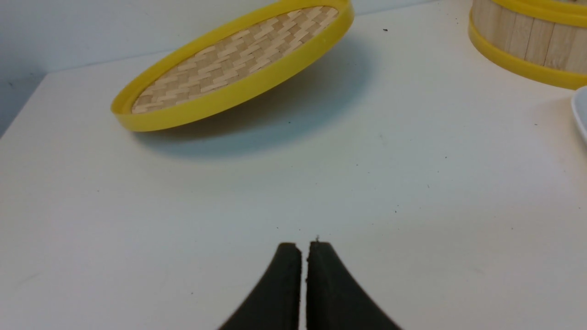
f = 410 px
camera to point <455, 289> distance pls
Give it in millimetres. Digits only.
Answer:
253
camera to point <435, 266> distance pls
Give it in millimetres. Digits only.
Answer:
266
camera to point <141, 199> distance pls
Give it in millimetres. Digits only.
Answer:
348
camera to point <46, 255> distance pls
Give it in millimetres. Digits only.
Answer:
318
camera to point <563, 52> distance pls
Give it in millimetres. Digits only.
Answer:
357
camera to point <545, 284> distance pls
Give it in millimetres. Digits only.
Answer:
248
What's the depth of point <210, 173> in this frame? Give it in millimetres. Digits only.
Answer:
359
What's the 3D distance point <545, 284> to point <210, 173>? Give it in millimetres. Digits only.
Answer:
257
